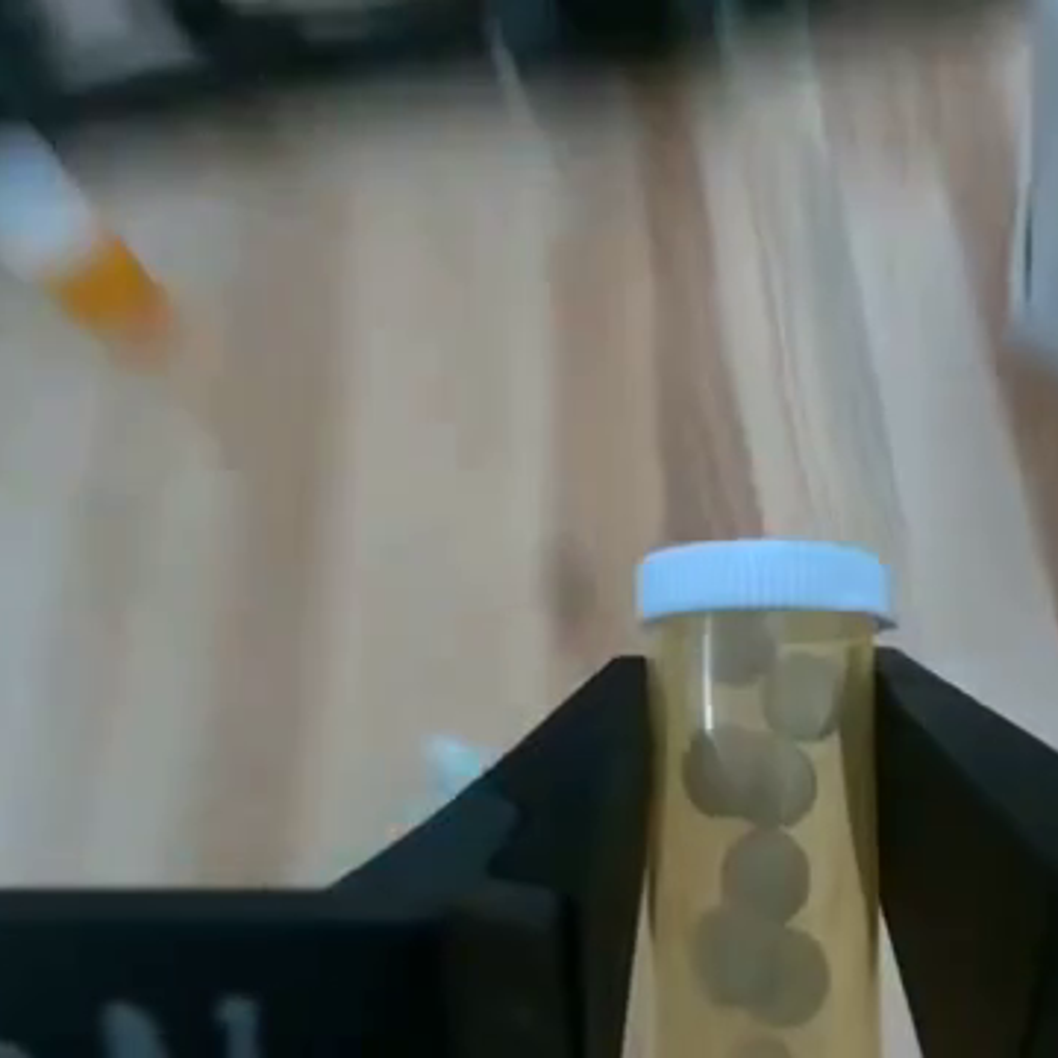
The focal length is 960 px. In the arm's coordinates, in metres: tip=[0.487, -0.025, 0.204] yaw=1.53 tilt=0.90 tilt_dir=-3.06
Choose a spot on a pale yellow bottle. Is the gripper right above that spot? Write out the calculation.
Pale yellow bottle: pixel (765, 612)
Where the gripper would land: (749, 694)
Gap right in the image ≈ 0.003 m
Gap up in the image ≈ 0.000 m
Image right, in the arm's axes = (cos(yaw), sin(yaw)) = (cos(1.53), sin(1.53)) = (0.041, 0.999)
Image up, in the arm's axes = (-sin(yaw), cos(yaw)) = (-0.999, 0.041)
Move = gap right * image right + gap up * image up = 0.003 * (0.041, 0.999) + 0.000 * (-0.999, 0.041) = (0.000, 0.003) m
Goal = tip + move = (0.487, -0.025) + (0.000, 0.003) = (0.487, -0.022) m
Length of the move = sqrt(0.000^2 + 0.003^2) = 0.003 m
Lined up (within 0.02 m)? 0.003 < 0.02, so yes
